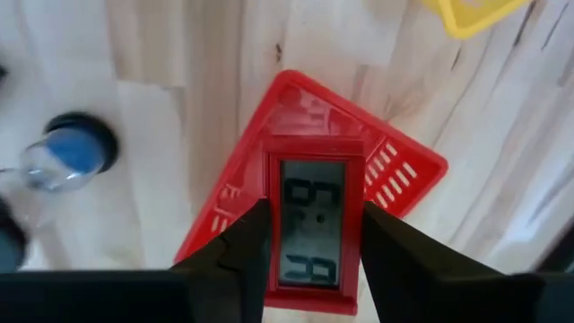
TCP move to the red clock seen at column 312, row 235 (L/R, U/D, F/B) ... 0.2cm left / 0.2cm down / 1.2cm back
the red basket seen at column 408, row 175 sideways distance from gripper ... 6.5cm right
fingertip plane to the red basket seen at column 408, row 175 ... 7.3cm
